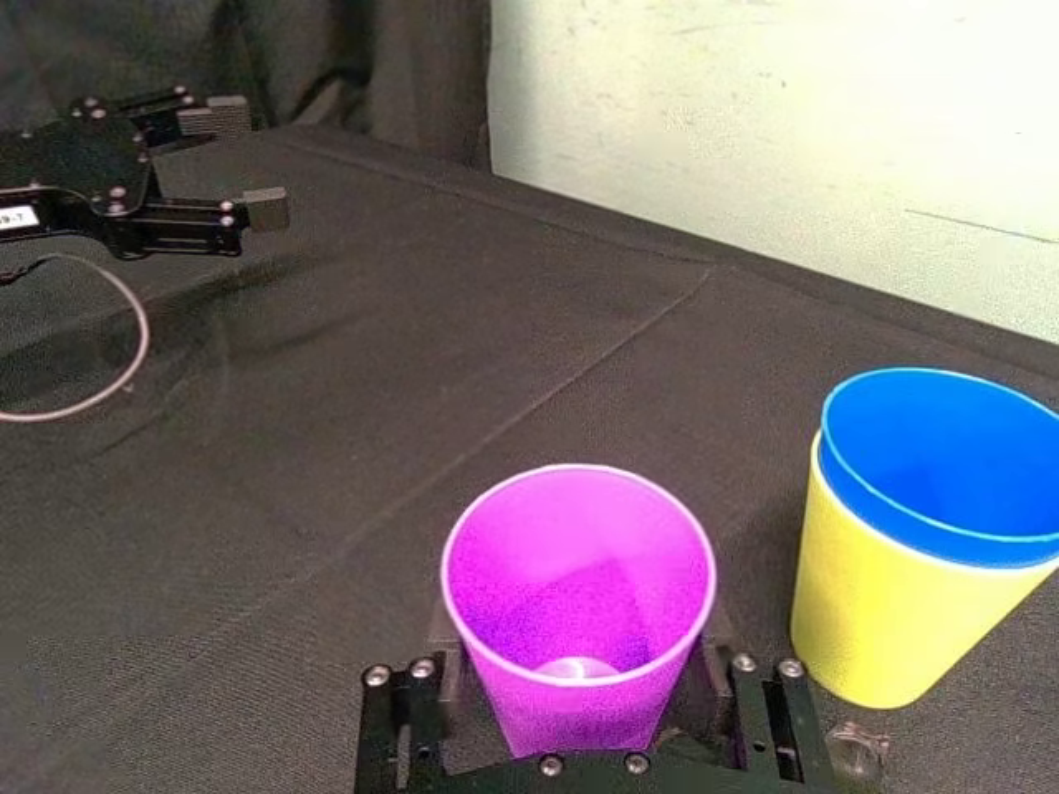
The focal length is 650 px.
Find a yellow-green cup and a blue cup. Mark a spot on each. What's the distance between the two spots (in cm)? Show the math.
Yellow-green cup: pixel (894, 629), depth ≈ 17.2 cm
Blue cup: pixel (943, 449), depth ≈ 19.3 cm
Gap in the image plane ≈ 5.4 cm
Depth gap = 19.3 − 17.2 = 2.1 cm
Distance = √(gap in the image plane² + depth gap²) = √(5.4² + 2.1²) = 5.8 cm
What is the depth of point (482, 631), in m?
0.18
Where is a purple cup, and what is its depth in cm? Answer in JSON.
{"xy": [579, 614], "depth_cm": 20.7}
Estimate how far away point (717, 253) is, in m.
0.45
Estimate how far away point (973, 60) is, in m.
0.52
